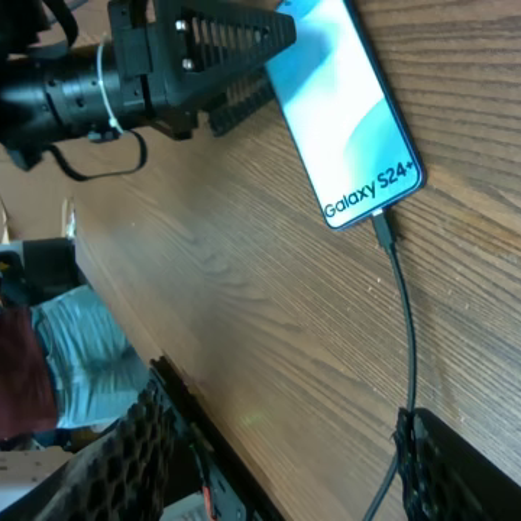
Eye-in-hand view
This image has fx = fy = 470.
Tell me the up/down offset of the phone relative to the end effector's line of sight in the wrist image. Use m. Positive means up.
+0.019
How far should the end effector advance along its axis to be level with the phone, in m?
0.237
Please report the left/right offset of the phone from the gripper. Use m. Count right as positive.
+0.035
